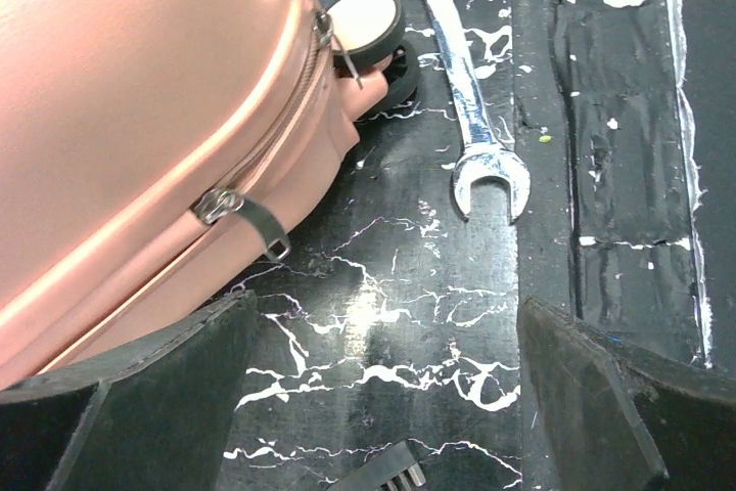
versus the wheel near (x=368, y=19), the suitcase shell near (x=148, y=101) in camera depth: closer
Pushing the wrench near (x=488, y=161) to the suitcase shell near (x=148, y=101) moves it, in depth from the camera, closer
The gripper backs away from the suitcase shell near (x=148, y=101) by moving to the right.
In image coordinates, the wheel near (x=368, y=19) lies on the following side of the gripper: left.
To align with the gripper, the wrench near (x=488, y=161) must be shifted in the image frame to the left.
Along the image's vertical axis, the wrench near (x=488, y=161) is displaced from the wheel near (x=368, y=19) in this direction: down.
